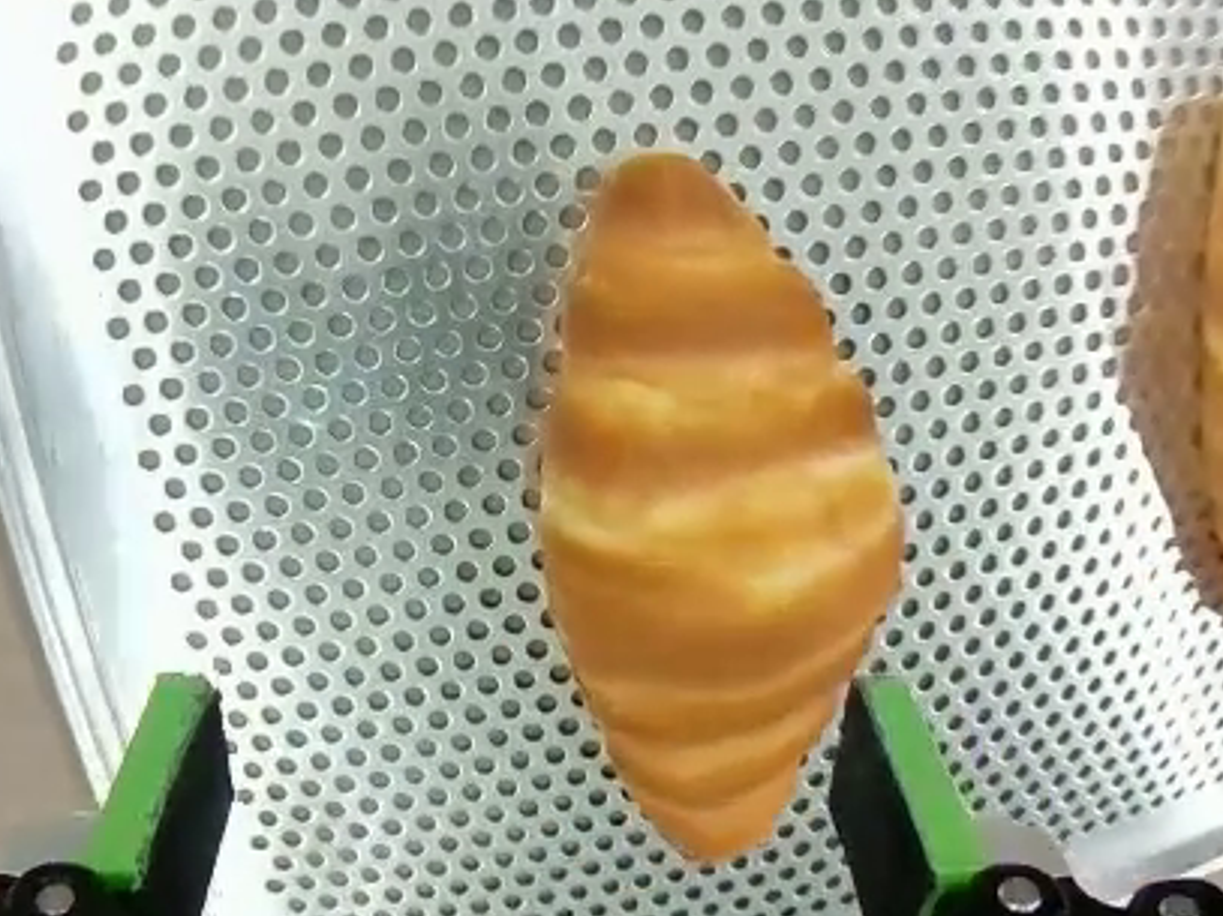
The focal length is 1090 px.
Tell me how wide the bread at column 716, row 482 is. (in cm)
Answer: roughly 6.2 centimeters
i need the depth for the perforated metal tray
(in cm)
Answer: roughly 19.7 centimeters
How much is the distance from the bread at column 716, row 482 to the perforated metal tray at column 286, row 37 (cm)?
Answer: roughly 11.5 centimeters
